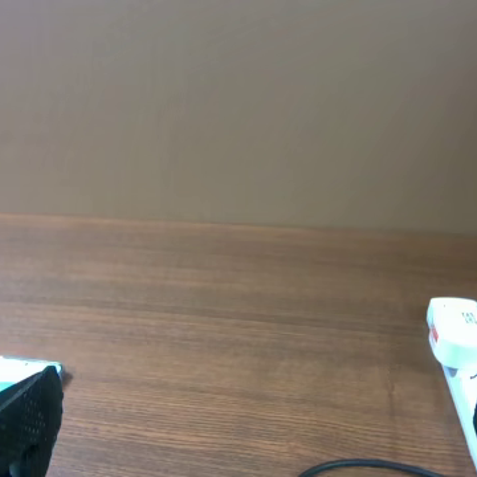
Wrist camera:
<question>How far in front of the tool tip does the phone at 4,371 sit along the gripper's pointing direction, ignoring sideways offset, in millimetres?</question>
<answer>200</answer>
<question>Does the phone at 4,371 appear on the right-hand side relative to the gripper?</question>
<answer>No.</answer>
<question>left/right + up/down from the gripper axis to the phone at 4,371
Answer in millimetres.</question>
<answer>left: 220, down: 175</answer>
